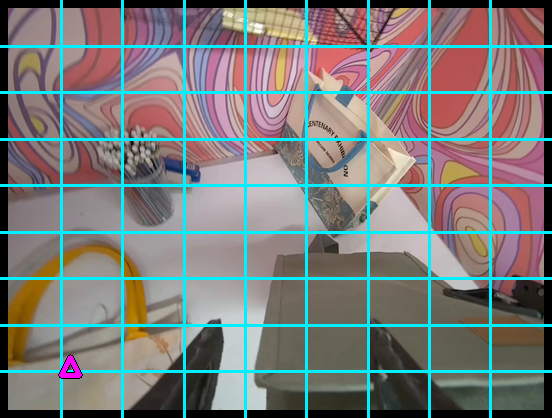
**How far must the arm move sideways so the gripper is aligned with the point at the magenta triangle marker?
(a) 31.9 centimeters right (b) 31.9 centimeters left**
b

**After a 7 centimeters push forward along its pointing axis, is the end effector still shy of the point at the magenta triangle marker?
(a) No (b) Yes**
b

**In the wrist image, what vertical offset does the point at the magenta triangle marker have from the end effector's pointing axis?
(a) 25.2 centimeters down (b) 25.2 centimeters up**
a

